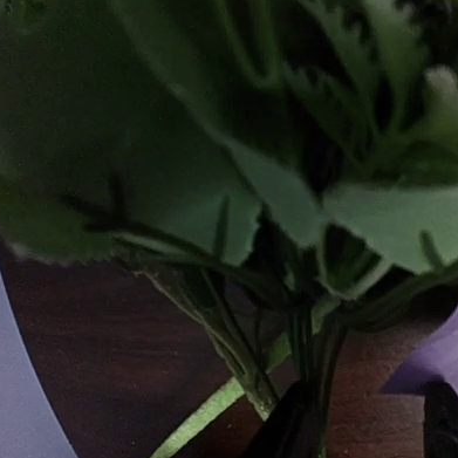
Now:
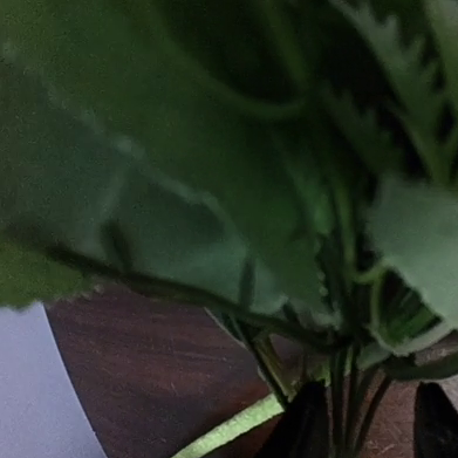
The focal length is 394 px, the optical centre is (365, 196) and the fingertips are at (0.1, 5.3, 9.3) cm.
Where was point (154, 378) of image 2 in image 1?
[118, 380]
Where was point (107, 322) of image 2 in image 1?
[70, 330]
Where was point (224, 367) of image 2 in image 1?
[180, 361]
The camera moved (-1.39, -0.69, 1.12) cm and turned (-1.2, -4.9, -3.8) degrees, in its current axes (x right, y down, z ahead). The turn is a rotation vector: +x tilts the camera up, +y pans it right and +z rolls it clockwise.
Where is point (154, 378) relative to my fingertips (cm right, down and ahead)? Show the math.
In image 1: (118, 380)
Lens distortion: too large to triangulate
Estimated depth: about 15.6 cm
Right of the camera: about -10.1 cm
Down from the camera: about 8.7 cm
Offset = (right, down, depth) - fingertips = (-10.1, 8.7, 15.6) - (0.1, 5.3, 9.3) = (-10.2, 3.4, 6.3) cm
If I closed now, would that point be between the fingertips? no
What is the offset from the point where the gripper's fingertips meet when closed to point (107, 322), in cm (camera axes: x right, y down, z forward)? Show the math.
In image 1: (70, 330)
Lens distortion: too large to triangulate
Estimated depth: about 15.8 cm
Right of the camera: about -12.6 cm
Down from the camera: about 6.1 cm
Offset = (right, down, depth) - fingertips = (-12.6, 6.1, 15.8) - (0.1, 5.3, 9.3) = (-12.7, 0.8, 6.5) cm
If I closed now, would that point be between the fingertips? no
